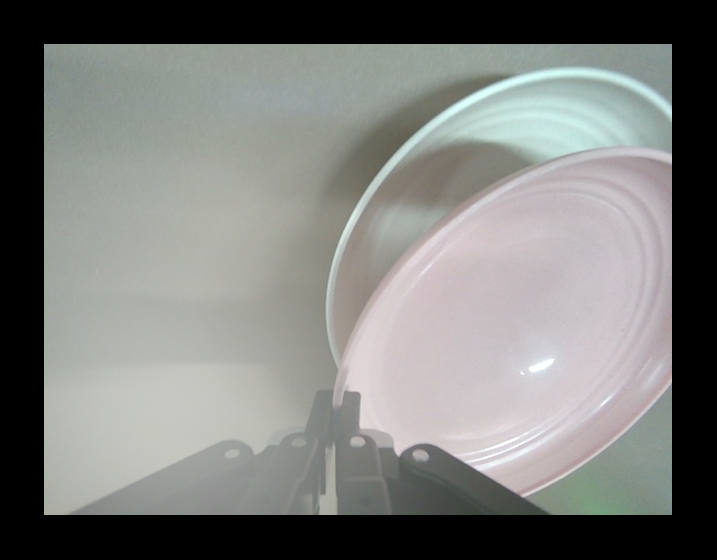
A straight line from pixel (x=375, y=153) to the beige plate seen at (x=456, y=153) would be 3.6 cm long.
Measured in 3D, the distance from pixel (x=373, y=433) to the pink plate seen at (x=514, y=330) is 8.9 cm.
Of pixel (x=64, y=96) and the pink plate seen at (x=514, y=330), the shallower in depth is pixel (x=64, y=96).
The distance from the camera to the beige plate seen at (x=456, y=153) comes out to 16.9 cm.
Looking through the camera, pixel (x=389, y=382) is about 17.5 cm away.
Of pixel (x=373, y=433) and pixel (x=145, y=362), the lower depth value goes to pixel (x=373, y=433).
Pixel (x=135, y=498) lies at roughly 9.1 cm from the camera.
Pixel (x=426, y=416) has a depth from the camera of 19.1 cm.
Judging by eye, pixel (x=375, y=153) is 16.9 cm from the camera.
